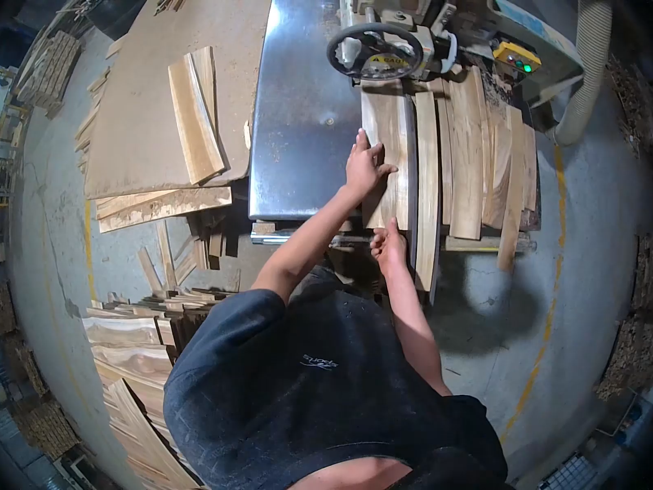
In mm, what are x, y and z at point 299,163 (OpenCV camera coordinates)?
(-67, -205, 606)

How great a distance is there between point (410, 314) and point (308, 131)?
19.53 inches

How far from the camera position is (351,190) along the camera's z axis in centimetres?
50.5

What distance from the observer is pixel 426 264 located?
0.56 metres

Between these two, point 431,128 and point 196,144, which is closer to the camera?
point 431,128

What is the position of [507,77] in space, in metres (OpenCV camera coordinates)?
(0.638, -0.581, 0.549)

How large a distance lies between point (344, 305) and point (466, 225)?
387mm

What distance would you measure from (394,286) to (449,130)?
0.43m

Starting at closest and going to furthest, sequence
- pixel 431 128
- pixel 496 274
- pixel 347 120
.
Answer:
pixel 431 128 < pixel 347 120 < pixel 496 274

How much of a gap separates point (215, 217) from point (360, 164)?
950 millimetres

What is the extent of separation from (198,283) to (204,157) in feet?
3.46

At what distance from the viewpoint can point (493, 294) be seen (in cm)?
142.0

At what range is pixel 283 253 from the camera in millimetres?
411

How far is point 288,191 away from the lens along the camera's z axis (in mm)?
614

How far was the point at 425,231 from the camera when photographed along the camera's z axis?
1.844 feet

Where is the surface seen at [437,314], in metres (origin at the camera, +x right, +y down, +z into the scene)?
(0.703, 0.435, 1.433)

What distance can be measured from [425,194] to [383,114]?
23.5 centimetres

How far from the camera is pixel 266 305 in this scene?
1.034 feet

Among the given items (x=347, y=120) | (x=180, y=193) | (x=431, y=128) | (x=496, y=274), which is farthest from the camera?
(x=496, y=274)

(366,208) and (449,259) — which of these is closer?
(366,208)

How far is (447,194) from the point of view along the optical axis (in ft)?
1.88

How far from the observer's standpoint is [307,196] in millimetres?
614

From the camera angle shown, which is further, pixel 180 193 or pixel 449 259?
pixel 449 259
